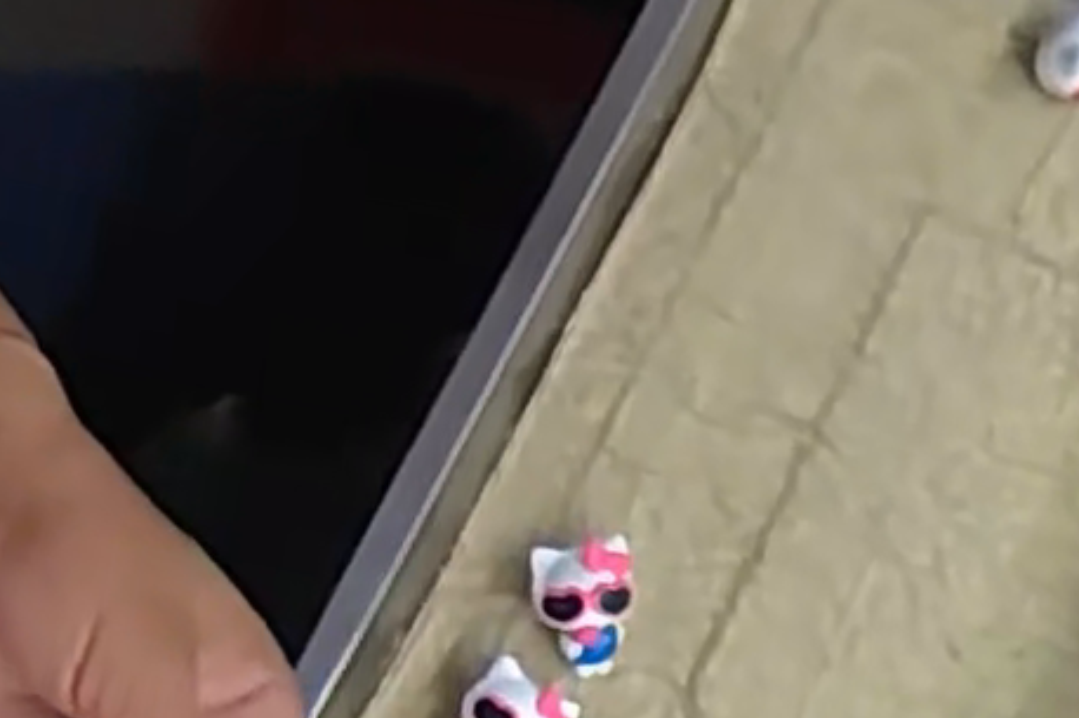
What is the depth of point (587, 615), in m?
0.42
